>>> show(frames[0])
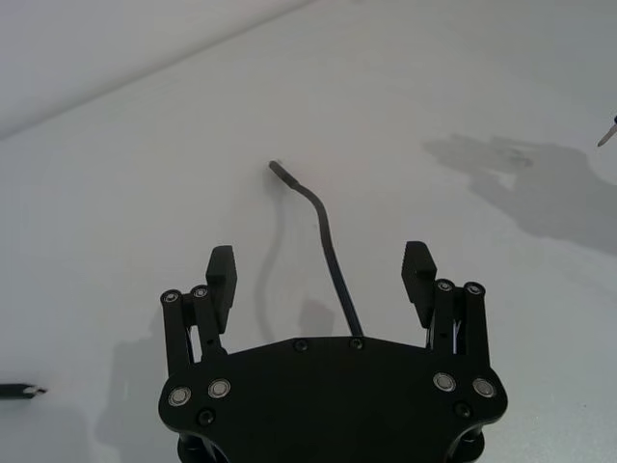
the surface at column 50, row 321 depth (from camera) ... 255 mm
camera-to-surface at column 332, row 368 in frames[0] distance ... 102 mm
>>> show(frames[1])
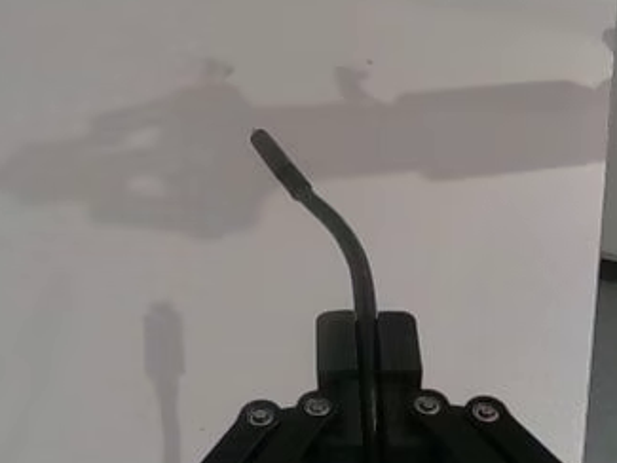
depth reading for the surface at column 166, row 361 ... 312 mm
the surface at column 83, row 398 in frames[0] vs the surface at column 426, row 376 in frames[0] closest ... the surface at column 426, row 376 in frames[0]
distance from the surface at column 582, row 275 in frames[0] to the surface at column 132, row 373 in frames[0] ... 294 mm
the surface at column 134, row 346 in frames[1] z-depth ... 318 mm
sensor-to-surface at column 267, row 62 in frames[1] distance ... 435 mm
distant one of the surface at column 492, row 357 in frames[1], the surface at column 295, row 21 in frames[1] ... the surface at column 295, row 21 in frames[1]
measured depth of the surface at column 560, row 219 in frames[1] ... 350 mm
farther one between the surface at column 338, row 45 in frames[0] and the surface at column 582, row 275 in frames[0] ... the surface at column 338, row 45 in frames[0]
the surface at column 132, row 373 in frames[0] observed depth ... 231 mm
